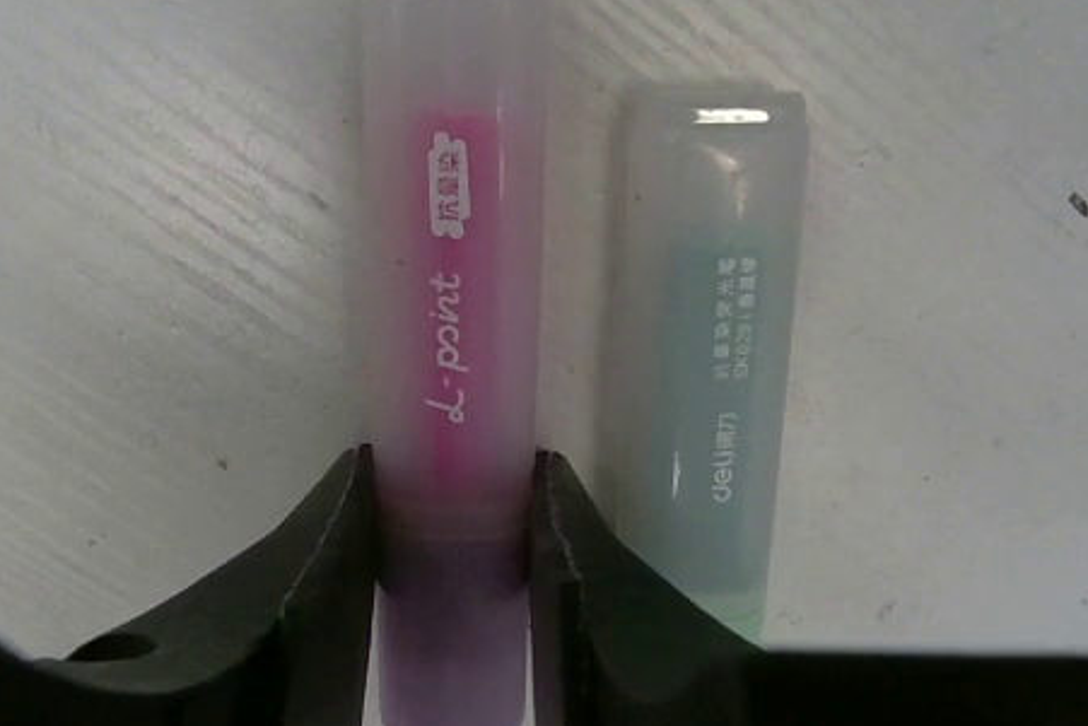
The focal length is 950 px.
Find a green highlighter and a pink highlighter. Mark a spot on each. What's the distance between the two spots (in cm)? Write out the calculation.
Green highlighter: at (703, 358), depth: about 13.6 cm
Pink highlighter: at (452, 283), depth: about 12.3 cm
Offset in the image plane: about 3.7 cm
Depth offset = 13.6 - 12.3 = 1.3 cm
Straight-line distance = sqrt(offset in the image plane^2 + depth offset^2) = sqrt(3.7^2 + 1.3^2) = 3.9 cm
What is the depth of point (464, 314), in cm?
12.4
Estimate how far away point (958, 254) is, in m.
0.139
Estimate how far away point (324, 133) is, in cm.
12.9
